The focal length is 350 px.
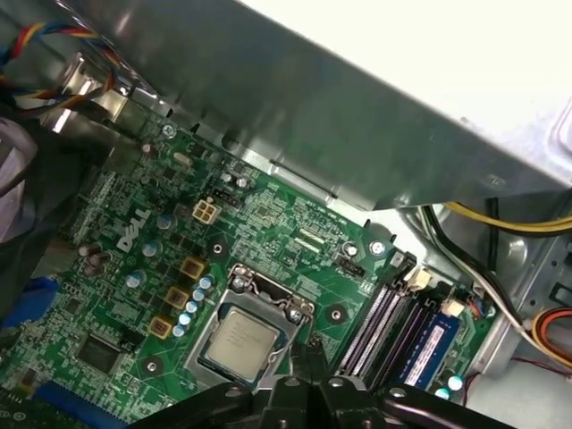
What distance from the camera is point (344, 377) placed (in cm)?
11.5

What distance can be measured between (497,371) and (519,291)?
0.05 meters

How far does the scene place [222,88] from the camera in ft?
0.37

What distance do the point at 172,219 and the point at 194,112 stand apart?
60mm

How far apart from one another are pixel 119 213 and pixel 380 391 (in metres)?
0.16

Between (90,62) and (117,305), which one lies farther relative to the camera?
(117,305)

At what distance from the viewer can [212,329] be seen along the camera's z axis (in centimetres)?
19.2

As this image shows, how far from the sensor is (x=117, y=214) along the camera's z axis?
19.8cm

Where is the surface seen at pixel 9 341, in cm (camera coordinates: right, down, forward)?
(-15.2, 6.7, 19.1)

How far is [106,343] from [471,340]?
20.5cm

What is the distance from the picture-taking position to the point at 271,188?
0.20 meters

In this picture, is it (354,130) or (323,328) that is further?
(323,328)

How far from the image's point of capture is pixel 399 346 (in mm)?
191

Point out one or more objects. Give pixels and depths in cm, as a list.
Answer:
- cpu (239, 338): 19.1 cm

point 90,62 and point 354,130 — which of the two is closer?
point 354,130

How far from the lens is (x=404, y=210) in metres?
0.21

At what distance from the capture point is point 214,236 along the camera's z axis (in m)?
0.20

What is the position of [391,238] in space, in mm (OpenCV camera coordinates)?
(62, 11, 207)
